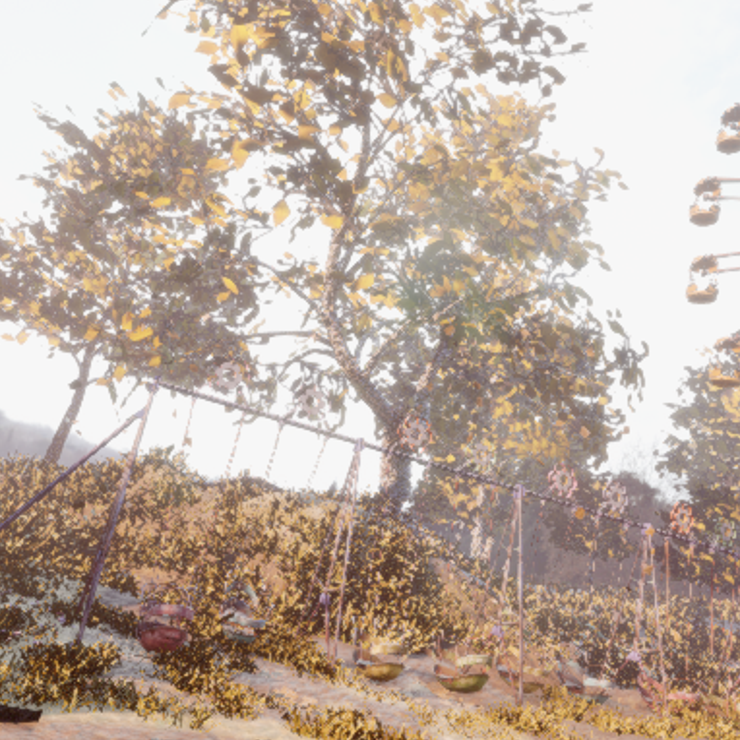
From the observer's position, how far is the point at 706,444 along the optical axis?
7587cm

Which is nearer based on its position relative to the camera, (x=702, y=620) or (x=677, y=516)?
(x=677, y=516)

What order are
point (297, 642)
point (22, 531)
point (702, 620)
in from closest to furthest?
1. point (297, 642)
2. point (22, 531)
3. point (702, 620)

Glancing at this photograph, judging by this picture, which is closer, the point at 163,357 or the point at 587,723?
the point at 587,723

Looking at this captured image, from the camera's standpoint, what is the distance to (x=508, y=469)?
63716 mm

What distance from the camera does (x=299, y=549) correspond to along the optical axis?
23.9 metres

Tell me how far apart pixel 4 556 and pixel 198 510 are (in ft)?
33.9

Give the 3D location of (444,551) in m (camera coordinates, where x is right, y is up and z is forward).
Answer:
(3.74, -9.17, 31.27)

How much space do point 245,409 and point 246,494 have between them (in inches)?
557

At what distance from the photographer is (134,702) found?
33.0 feet

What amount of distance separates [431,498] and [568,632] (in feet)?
92.4

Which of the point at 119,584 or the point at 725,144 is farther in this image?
the point at 725,144

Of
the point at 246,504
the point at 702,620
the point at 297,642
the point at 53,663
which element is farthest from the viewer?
the point at 702,620

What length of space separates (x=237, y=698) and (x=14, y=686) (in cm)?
355

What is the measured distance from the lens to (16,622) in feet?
43.6

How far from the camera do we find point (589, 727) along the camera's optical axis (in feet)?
54.3

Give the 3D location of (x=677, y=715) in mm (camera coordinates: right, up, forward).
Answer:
(10202, -11522, 20651)

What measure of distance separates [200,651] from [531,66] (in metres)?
22.4

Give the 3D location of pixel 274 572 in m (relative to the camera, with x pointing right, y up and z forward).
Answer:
(-3.55, -7.48, 22.81)

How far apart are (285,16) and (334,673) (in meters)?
22.6

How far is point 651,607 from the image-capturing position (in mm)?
57439

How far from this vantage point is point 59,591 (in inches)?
692

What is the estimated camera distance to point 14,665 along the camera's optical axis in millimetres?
10198
